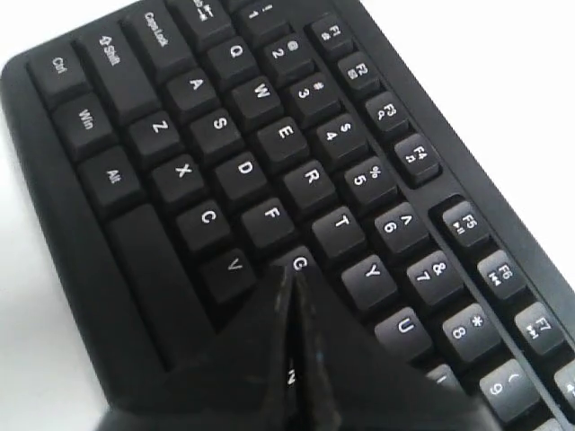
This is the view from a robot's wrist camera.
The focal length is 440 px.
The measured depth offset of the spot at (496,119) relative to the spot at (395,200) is 3 cm.
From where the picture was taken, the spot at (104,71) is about 16 cm away.
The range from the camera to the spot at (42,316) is 15 cm.
